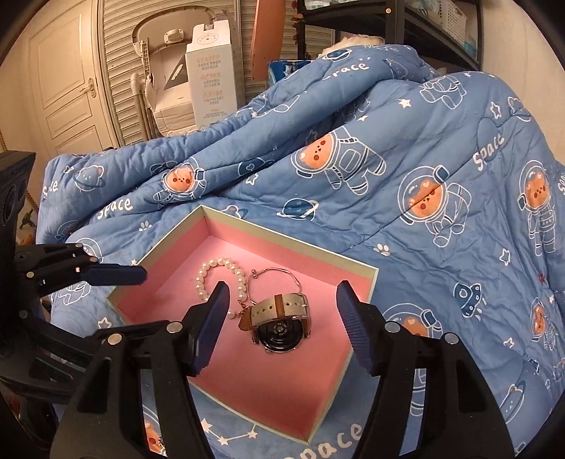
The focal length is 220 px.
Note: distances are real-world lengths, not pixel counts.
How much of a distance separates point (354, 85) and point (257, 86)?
118.8 centimetres

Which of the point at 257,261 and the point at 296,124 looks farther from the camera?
the point at 296,124

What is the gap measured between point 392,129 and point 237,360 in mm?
277

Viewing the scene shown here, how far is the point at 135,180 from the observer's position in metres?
0.27

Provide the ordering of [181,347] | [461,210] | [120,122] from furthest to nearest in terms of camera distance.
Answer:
[120,122]
[461,210]
[181,347]

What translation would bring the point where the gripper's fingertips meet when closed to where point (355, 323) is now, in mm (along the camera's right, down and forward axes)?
(31, 6, -43)

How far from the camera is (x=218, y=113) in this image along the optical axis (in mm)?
477

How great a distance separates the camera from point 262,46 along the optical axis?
0.53 m

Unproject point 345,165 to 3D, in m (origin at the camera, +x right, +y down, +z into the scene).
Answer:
(0.073, -0.072, 0.234)

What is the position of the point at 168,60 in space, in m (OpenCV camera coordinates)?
(-0.651, -0.959, 0.841)

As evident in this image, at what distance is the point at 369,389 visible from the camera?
13.3cm

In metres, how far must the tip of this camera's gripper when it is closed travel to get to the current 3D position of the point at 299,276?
0.10

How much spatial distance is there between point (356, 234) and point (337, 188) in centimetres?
6.2

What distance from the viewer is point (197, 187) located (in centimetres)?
28.9

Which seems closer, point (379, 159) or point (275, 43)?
point (379, 159)

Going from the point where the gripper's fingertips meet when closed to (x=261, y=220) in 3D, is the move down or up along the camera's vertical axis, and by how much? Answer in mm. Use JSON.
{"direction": "up", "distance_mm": 47}

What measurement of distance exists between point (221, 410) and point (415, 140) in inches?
12.79

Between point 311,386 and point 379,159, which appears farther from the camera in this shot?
point 379,159

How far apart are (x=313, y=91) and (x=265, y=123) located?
0.269ft

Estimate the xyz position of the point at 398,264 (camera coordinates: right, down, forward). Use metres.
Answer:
(0.136, 0.043, 0.225)

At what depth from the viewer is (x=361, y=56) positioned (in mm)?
263

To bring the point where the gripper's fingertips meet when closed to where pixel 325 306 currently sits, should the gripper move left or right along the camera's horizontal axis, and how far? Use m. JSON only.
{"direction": "right", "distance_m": 0.041}

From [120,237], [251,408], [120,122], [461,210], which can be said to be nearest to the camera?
[251,408]

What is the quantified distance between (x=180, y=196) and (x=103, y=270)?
183 millimetres

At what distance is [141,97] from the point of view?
84.9cm

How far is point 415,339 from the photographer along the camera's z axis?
0.205ft

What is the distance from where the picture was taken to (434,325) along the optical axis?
6.54 inches
